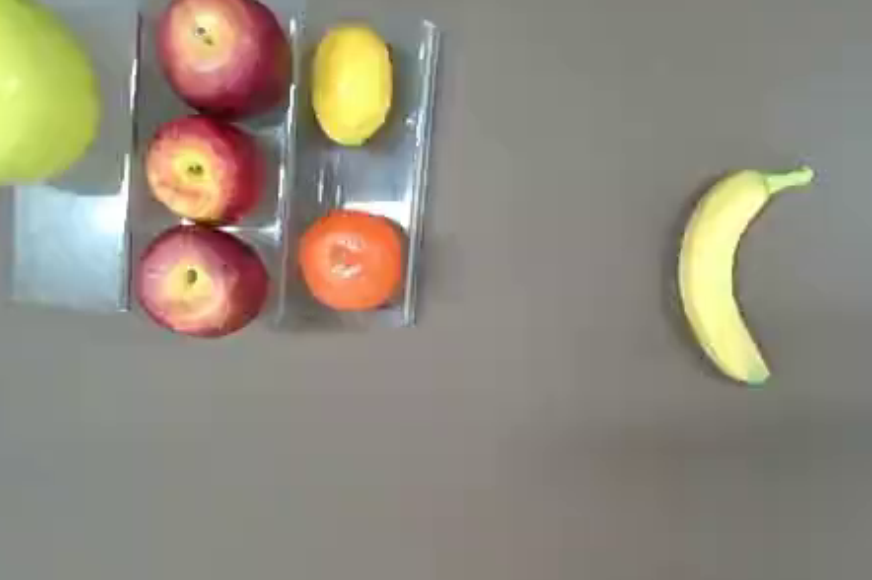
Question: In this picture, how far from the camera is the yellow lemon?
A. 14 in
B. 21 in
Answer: B. 21 in

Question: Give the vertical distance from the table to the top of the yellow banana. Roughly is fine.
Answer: 1 in

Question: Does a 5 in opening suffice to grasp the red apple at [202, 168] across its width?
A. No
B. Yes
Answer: B. Yes

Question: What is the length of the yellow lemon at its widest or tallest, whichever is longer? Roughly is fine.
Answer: 3 in

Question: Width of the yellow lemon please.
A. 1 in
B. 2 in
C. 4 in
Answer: B. 2 in

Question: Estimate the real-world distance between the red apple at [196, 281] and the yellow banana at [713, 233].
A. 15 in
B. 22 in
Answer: A. 15 in

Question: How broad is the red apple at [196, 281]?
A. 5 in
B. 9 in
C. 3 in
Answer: C. 3 in

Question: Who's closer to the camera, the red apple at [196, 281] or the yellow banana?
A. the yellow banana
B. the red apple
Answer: B. the red apple

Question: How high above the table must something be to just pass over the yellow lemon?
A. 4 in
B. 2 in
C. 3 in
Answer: C. 3 in

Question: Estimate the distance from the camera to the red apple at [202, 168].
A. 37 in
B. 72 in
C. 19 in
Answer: C. 19 in

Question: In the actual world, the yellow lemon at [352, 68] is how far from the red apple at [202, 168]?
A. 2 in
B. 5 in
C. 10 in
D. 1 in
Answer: B. 5 in

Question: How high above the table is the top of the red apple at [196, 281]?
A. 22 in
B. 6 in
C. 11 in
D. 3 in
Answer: B. 6 in

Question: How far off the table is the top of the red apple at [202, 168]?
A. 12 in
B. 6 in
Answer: B. 6 in

